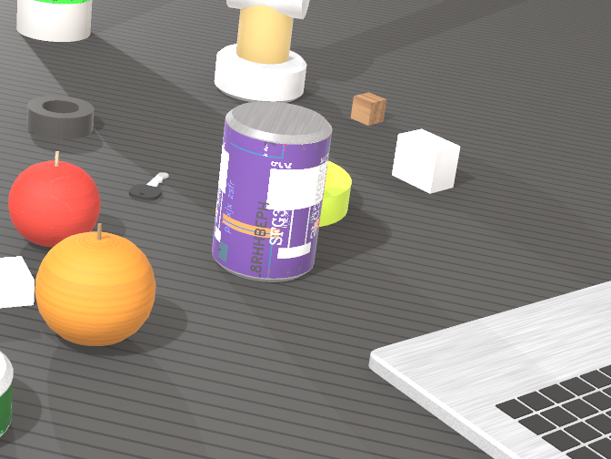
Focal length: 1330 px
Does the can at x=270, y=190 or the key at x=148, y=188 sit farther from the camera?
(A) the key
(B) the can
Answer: A
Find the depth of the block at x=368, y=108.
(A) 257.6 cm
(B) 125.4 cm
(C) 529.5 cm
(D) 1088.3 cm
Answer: B
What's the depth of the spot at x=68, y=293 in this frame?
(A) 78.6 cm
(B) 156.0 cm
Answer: A
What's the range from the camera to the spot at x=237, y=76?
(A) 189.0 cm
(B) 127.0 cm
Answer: B
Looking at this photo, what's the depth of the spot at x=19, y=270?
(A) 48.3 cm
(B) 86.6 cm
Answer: B
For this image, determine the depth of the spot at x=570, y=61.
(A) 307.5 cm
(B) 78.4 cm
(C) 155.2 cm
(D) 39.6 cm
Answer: C
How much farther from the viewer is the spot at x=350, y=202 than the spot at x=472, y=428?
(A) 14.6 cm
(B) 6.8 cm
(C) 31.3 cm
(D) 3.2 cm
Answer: C
